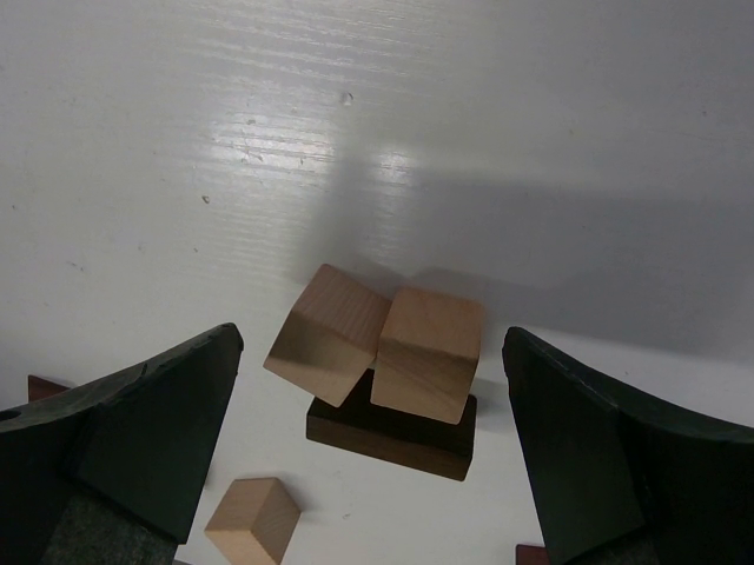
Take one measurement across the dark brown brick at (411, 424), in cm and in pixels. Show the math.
Real span ≈ 5.9 cm
Edges: (312, 400), (472, 440)
Span in pixels = √((472 − 312)² + (440 − 400)²) = 165 px
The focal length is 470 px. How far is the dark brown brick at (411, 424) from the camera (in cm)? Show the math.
Depth = focal length × real span ÷ span in pixels = 470 × 5.9 ÷ 165 = 16.8 cm
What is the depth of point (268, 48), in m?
0.130
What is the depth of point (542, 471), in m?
0.113
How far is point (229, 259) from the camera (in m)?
0.172
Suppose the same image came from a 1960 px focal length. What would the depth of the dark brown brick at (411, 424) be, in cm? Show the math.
Depth = focal length × real span ÷ span in pixels = 1960 × 5.9 ÷ 165 = 70.1 cm
